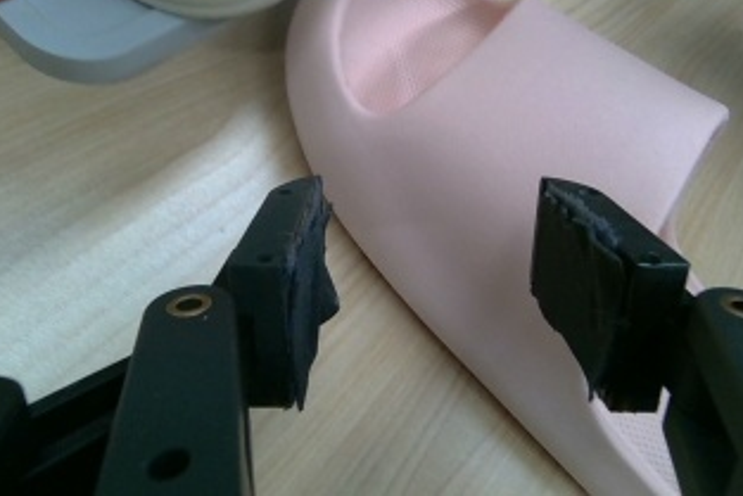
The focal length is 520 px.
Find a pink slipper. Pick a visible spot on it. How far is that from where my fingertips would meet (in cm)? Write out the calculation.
Where the fingertips would meet: at (426, 240), depth: about 11.2 cm
Pink slipper: at (461, 98), depth: about 14.9 cm
Ahead = object depth - fingertip depth = 14.9 - 11.2 = 3.7 cm
Right of the fingertips: about 1.4 cm
Down from the fingertips: about -3.9 cm
Distance = sqrt(ahead^2 + right^2 + down^2) = sqrt(3.7^2 + 1.4^2 + (-3.9)^2) = 5.6 cm
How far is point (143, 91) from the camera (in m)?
0.166
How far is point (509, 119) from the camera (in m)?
0.144
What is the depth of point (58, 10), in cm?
15.4
